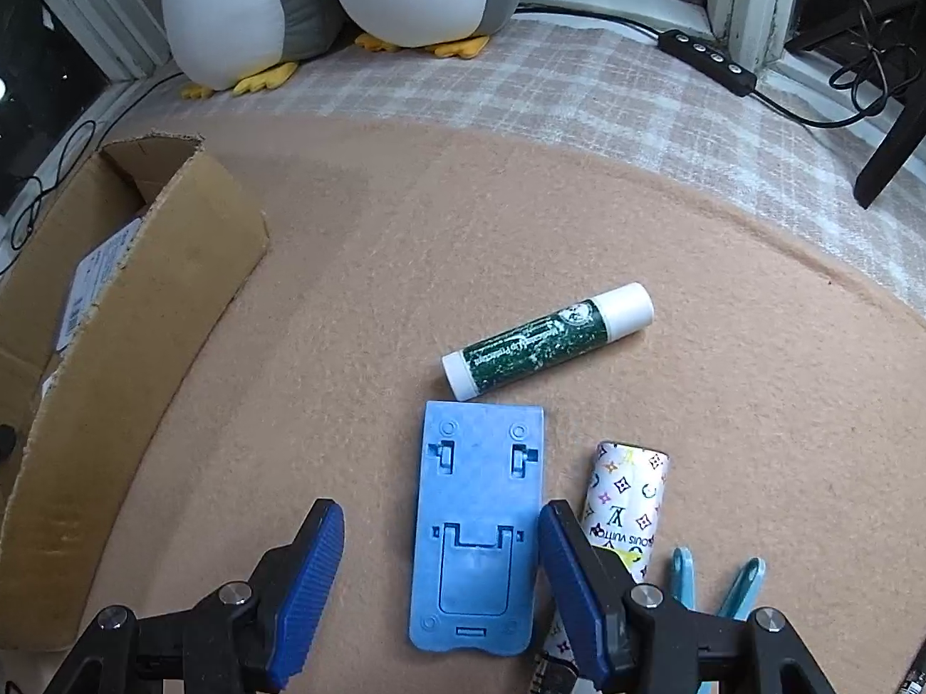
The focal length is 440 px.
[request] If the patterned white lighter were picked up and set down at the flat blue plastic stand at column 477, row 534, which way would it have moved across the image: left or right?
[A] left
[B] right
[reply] A
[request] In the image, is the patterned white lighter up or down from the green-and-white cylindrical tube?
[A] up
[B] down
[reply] B
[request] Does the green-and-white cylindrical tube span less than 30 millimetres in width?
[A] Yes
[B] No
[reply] A
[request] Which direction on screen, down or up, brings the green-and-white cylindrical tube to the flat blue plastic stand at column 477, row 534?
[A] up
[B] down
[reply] B
